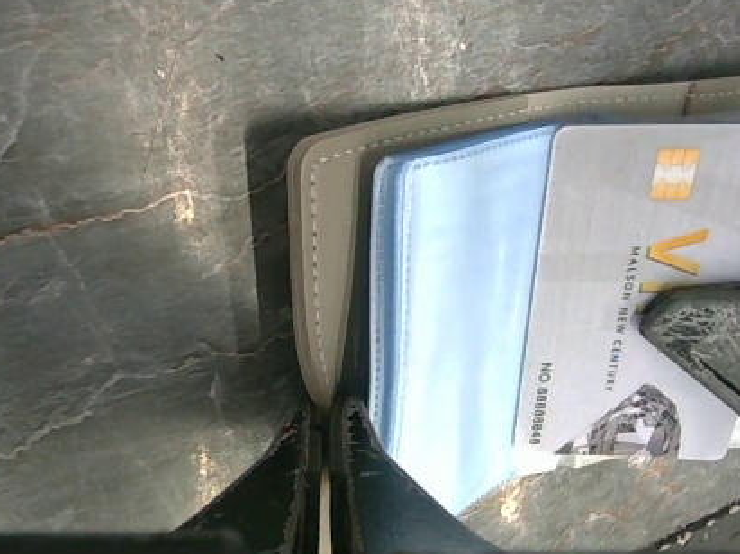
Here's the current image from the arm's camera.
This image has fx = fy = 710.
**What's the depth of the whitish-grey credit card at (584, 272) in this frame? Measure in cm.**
The camera sees the whitish-grey credit card at (584, 272) at a depth of 16 centimetres.

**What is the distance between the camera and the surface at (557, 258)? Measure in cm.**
The surface at (557, 258) appears at a camera distance of 16 centimetres.

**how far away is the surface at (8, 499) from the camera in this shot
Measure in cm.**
Seen from the camera, the surface at (8, 499) lies at a depth of 12 centimetres.

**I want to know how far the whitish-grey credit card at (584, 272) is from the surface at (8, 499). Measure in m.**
The surface at (8, 499) lies at a distance from the whitish-grey credit card at (584, 272) of about 0.13 metres.

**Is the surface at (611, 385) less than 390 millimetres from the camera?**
yep

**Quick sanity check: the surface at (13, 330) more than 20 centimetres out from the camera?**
nope

